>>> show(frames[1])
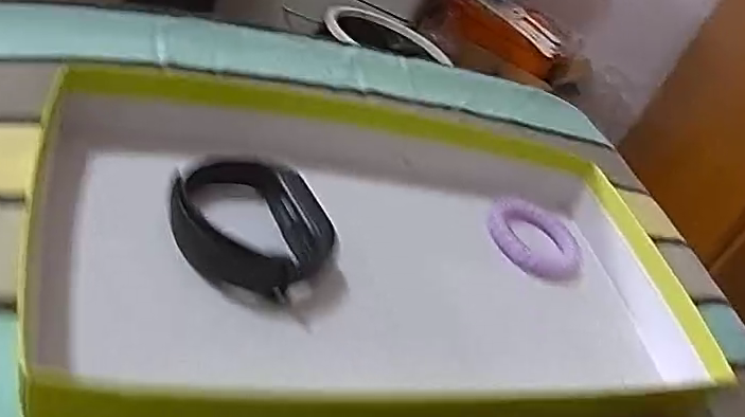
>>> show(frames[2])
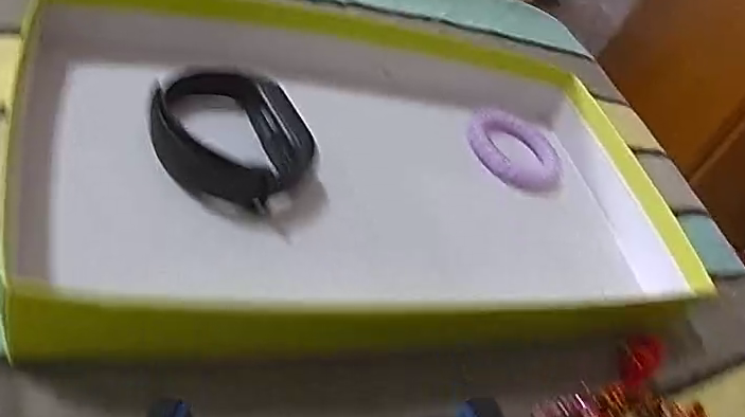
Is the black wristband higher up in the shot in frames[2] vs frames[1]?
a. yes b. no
a
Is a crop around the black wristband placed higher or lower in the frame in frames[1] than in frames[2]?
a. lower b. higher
a
